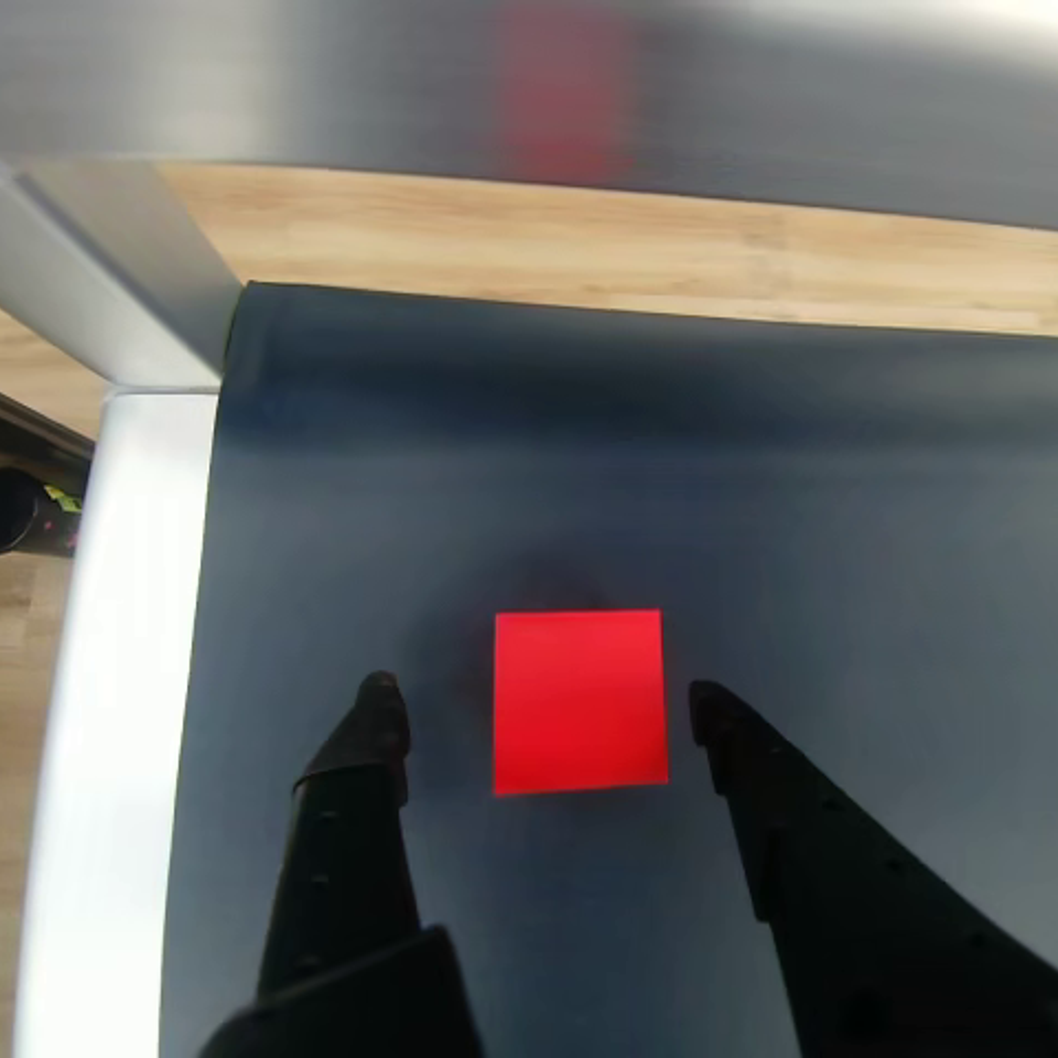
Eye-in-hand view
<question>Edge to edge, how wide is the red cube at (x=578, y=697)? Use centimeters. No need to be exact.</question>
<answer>Close to 3cm.</answer>
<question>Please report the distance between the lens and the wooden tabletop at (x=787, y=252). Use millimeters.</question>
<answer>It's roughly 1098mm from the lens.</answer>
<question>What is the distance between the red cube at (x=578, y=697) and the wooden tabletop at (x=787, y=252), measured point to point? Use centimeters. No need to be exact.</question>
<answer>Roughly 123cm in a straight line.</answer>
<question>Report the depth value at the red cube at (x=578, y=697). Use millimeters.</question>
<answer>Roughly 94mm from the viewpoint.</answer>
